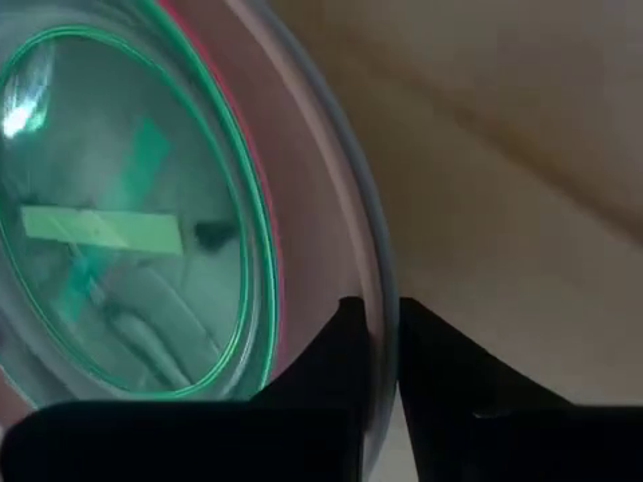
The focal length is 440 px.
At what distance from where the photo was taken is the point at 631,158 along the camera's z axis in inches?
3.86

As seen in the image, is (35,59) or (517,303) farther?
(35,59)

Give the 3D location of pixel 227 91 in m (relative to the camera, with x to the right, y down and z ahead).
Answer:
(-0.027, -0.043, 0.126)

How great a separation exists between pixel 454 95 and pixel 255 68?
0.183 ft

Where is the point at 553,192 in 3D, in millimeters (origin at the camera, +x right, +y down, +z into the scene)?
(60, -13, 107)

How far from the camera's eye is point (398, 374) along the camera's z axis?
0.314 feet

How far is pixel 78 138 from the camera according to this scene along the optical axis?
0.509 feet

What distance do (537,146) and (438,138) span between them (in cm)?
2.5

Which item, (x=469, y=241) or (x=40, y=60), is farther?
(x=40, y=60)

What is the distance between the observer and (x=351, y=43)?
11.9cm

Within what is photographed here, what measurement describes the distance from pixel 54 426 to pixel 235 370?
12.2cm

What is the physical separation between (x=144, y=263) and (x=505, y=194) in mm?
124

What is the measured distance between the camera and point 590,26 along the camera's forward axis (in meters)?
0.095

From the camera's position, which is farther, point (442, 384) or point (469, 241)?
point (469, 241)

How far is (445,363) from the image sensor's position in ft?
0.227

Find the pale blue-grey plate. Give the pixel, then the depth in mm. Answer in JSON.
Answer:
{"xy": [375, 301], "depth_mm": 98}

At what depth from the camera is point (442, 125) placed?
11.5 centimetres

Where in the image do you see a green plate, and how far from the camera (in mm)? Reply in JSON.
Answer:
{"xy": [119, 213], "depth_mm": 157}

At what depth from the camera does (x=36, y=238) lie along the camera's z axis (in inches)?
6.60
